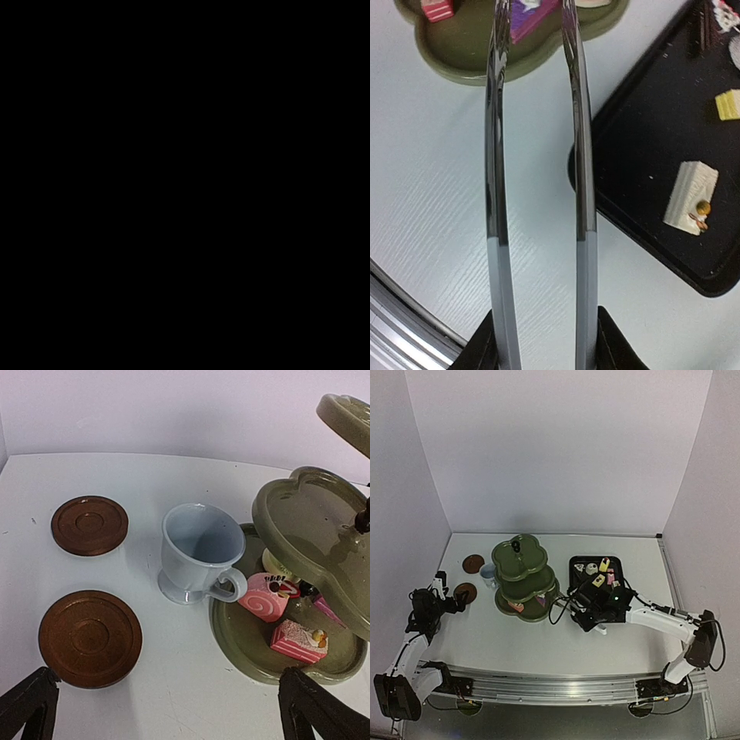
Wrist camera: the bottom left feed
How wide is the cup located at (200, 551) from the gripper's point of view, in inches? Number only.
3.2
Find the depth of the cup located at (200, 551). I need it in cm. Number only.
31.5
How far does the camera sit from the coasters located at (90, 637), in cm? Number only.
25.5
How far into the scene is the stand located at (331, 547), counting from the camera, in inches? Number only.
8.9
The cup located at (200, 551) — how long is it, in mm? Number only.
117
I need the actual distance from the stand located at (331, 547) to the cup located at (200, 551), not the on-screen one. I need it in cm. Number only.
15.2
